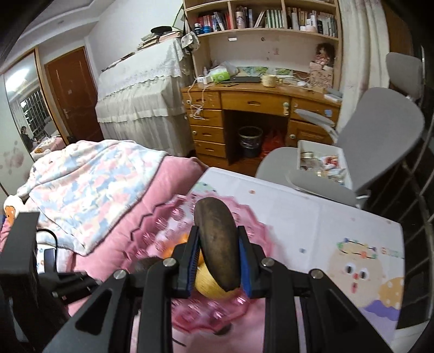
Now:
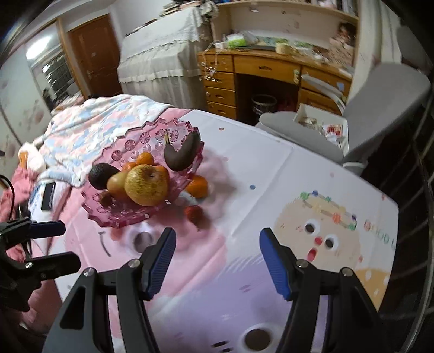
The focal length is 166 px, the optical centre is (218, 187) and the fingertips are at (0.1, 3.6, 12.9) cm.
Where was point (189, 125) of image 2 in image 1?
[234, 201]
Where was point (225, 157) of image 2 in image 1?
[269, 225]
